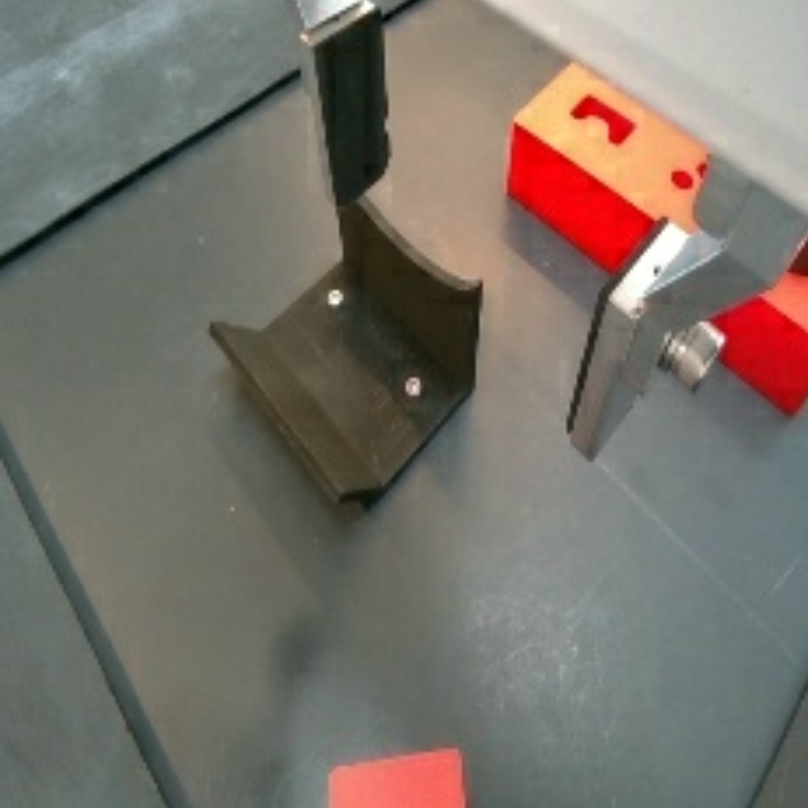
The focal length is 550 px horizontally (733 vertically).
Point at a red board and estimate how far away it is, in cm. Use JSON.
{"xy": [421, 795], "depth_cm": 16.2}
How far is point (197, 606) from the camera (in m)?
0.286
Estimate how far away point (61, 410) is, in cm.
33.6
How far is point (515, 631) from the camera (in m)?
0.282
